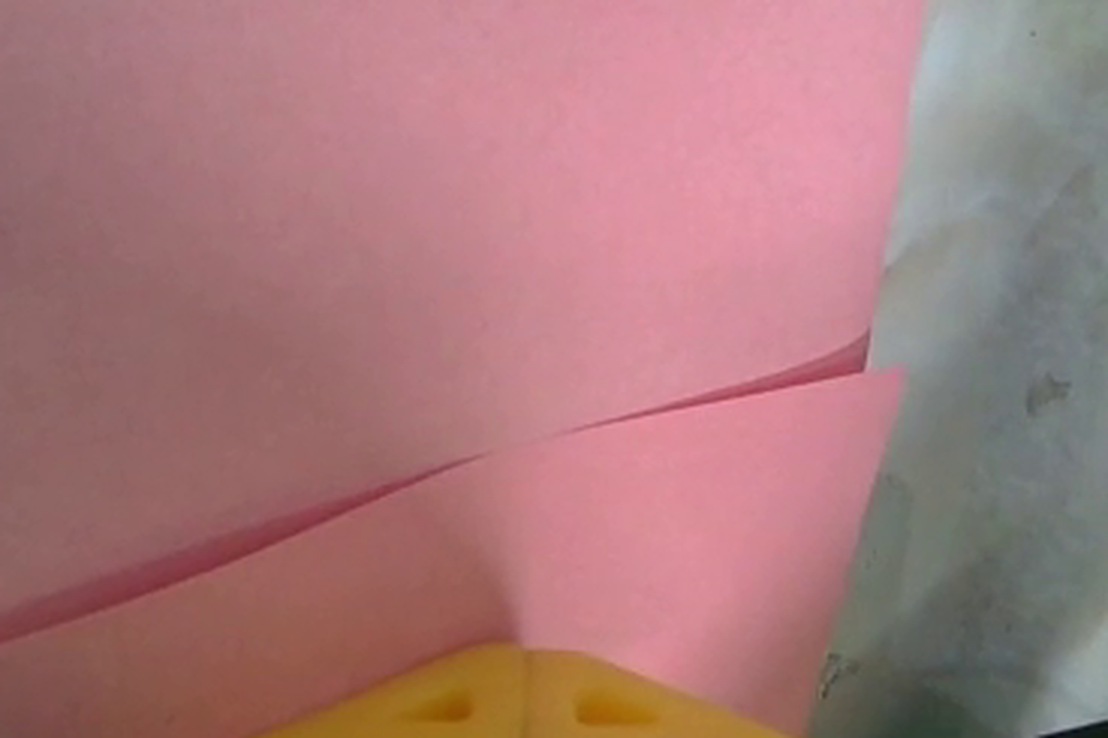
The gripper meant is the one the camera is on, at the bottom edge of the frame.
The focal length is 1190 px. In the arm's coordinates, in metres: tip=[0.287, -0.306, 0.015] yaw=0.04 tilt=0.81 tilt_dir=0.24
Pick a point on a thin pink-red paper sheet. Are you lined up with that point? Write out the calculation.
Thin pink-red paper sheet: pixel (239, 37)
Where the gripper would land if it went straight down: (508, 696)
Gap right in the image ≈ -0.020 m
Gap up in the image ≈ 0.054 m
Image right, in the arm's axes = (cos(yaw), sin(yaw)) = (cos(0.04), sin(0.04)) = (0.999, 0.040)
Image up, in the arm's axes = (-sin(yaw), cos(yaw)) = (-0.040, 0.999)
Move = gap right * image right + gap up * image up = -0.020 * (0.999, 0.040) + 0.054 * (-0.040, 0.999) = (-0.022, 0.053) m
Target = tip + move = (0.287, -0.306) + (-0.022, 0.053) = (0.265, -0.253) m
Distance to move = sqrt((-0.022)^2 + 0.053^2) = 0.057 m
Lined up (within 0.02 m)? 0.057 >= 0.02, so no
